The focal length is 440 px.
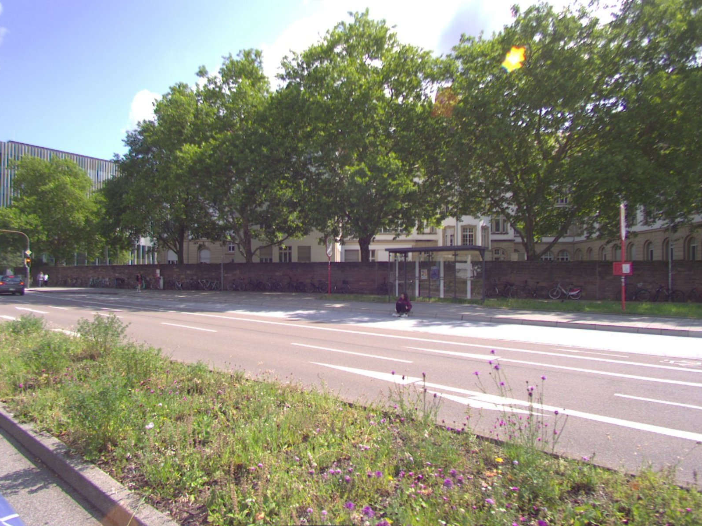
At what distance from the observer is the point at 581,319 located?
1401cm

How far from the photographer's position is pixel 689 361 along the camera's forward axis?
28.1 ft

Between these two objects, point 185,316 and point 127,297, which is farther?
point 127,297

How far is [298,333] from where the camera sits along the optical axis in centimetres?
1160

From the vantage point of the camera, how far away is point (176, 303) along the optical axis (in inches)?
989

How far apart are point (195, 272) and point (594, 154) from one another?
29519 mm

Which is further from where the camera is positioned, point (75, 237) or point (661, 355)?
point (75, 237)

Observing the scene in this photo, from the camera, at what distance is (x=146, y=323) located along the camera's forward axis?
13.3 meters

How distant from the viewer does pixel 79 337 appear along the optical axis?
30.9 ft

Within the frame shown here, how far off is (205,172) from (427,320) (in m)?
18.0

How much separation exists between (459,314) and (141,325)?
1059cm

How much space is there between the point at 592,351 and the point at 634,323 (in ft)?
15.6

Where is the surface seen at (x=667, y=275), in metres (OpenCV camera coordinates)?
(17.61, 0.71, 25.77)

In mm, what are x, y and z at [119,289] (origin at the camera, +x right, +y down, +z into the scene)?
(-22470, 2528, 41001)

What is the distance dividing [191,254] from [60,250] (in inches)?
613

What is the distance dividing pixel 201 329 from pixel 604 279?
2383 cm

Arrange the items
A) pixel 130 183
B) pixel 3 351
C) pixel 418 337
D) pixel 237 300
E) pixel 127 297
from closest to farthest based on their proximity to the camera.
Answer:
1. pixel 3 351
2. pixel 418 337
3. pixel 237 300
4. pixel 127 297
5. pixel 130 183

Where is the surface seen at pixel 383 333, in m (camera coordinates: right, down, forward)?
(0.88, 1.92, 12.26)

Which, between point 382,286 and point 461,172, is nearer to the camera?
point 461,172

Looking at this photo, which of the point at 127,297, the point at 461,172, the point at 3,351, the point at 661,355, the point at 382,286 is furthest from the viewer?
the point at 127,297

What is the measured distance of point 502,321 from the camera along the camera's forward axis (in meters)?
14.6

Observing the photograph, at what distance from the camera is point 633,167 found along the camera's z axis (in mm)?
20301

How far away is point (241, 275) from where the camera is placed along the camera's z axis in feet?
113
